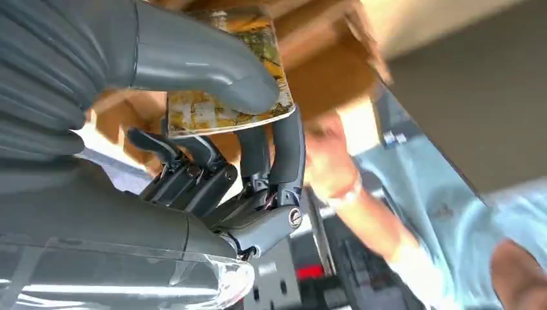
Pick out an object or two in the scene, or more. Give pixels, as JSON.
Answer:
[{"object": "yellow-green patterned card", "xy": [200, 113]}]

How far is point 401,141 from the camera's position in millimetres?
571

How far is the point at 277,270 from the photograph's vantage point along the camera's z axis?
1.029 meters

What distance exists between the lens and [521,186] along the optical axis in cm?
15.7

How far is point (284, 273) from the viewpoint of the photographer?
3.338 ft
